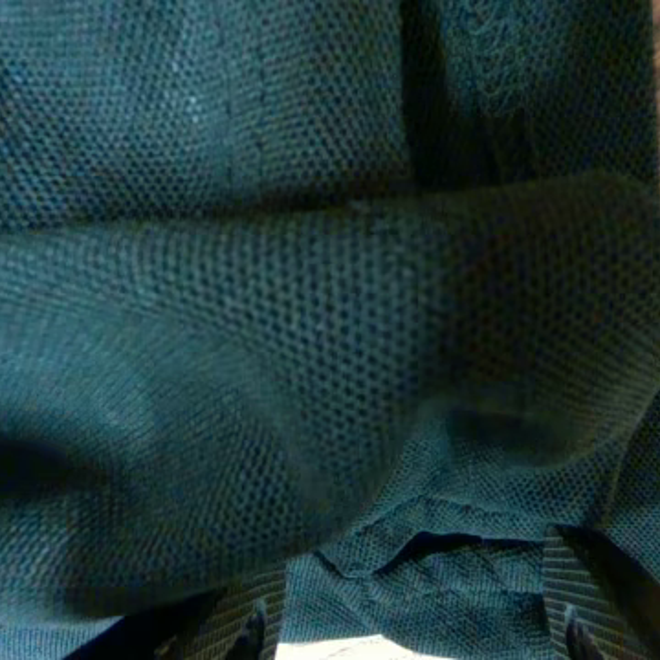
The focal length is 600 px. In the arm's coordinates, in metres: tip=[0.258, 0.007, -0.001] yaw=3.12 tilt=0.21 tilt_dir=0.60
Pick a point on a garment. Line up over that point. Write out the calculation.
Garment: at (261, 272)
Spot straight below the gripper: (415, 529)
Gap right in the picture ≈ -0.011 m
Gap up in the picture ≈ 0.056 m
Picture right, in the arm's axes = (cos(yaw), sin(yaw)) = (cos(3.12), sin(3.12)) = (-1.000, 0.022)
Picture up, in the arm's axes = (-sin(yaw), cos(yaw)) = (-0.022, -1.000)
Move = gap right × picture right + gap up × picture up = -0.011 × (-1.000, 0.022) + 0.056 × (-0.022, -1.000) = (0.010, -0.056) m
Goal = tip + move = (0.258, 0.007) + (0.010, -0.056) = (0.268, -0.049) m
Length of the move = √(0.010² + (-0.056)²) = 0.057 m
Already lined up (within 0.02 m)? 0.057 ≥ 0.02, so no
